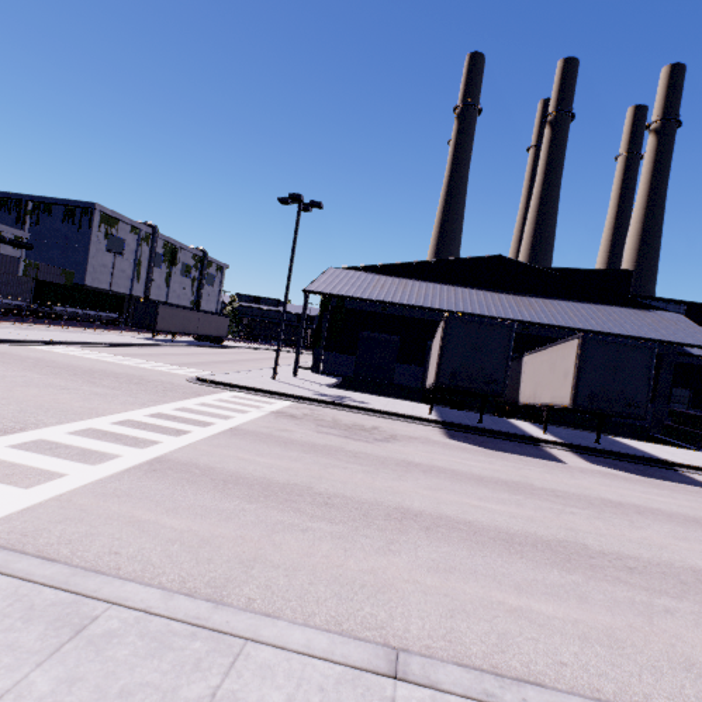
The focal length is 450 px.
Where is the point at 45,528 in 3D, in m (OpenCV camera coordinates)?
(-3.81, 2.22, 5.54)

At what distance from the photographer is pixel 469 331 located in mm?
17020

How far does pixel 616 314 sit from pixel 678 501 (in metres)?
19.4

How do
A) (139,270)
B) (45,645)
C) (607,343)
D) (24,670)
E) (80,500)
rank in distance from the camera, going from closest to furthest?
(24,670)
(45,645)
(80,500)
(607,343)
(139,270)

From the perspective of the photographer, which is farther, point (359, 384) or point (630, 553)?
point (359, 384)

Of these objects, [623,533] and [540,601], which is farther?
[623,533]

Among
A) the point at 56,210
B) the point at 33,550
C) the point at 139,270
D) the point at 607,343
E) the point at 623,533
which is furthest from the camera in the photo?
the point at 139,270

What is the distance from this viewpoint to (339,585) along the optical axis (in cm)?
529

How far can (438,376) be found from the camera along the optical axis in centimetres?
1700

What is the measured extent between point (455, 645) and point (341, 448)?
310 inches

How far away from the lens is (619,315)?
2855cm

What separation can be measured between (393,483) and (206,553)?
16.6ft

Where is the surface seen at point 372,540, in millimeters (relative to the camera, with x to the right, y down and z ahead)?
(313, 2854, 6683)

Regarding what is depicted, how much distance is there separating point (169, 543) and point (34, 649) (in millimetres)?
2388

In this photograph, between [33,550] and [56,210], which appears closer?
[33,550]

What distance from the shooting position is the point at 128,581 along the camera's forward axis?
4236mm

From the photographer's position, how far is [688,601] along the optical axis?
6.35 m

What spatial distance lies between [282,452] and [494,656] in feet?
23.5

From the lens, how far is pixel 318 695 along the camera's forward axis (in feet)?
10.7

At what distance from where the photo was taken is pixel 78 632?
351 centimetres

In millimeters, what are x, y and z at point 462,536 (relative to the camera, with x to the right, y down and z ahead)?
(1832, 3083, 7395)

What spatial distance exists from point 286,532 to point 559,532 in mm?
5197

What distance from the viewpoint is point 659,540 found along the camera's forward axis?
875 centimetres
